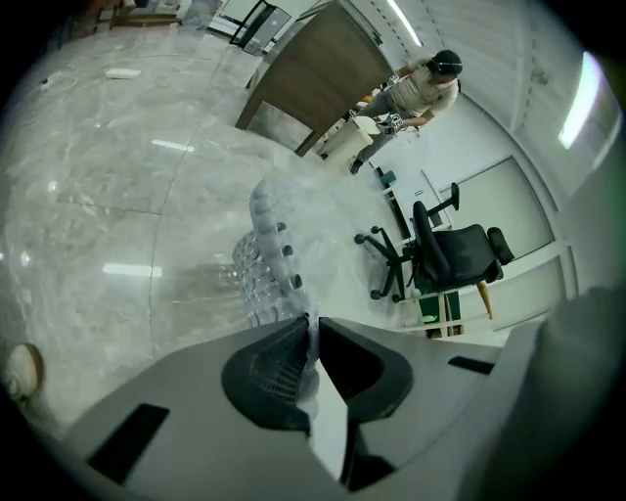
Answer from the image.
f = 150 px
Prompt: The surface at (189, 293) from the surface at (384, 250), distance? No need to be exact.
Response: As the crow flies, the surface at (189, 293) to the surface at (384, 250) is 1057 mm.

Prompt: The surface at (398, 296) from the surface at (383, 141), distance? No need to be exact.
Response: As the crow flies, the surface at (398, 296) to the surface at (383, 141) is 1413 mm.

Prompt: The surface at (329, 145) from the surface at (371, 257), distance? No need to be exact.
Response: As the crow flies, the surface at (329, 145) to the surface at (371, 257) is 946 mm.

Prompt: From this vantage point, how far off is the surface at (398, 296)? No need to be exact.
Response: The distance between the lens and the surface at (398, 296) is 1057 mm.

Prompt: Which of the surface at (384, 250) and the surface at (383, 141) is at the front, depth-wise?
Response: In the depth comparison of the surface at (384, 250) and the surface at (383, 141), the closer one is the surface at (384, 250).

